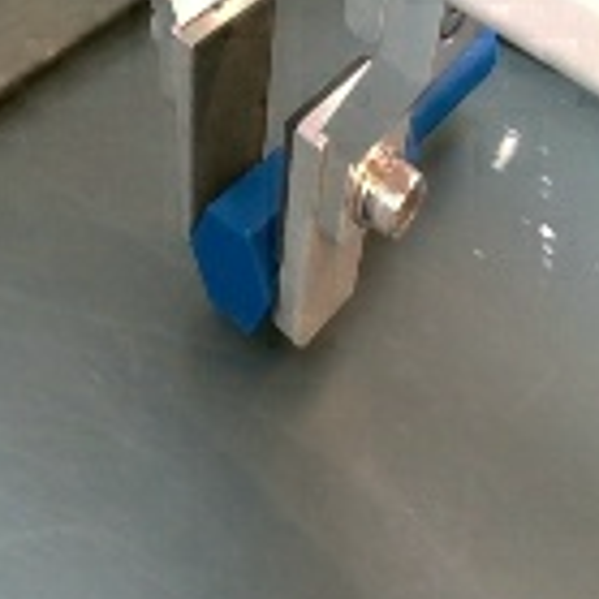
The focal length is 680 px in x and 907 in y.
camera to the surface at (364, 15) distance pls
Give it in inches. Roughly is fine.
4 inches

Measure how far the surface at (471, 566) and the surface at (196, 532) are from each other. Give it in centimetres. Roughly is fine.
5 centimetres

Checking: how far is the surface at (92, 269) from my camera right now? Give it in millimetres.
164 millimetres

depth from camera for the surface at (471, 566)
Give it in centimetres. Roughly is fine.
13 centimetres

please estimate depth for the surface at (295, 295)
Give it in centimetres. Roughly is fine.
14 centimetres

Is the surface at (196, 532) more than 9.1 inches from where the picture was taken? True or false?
False

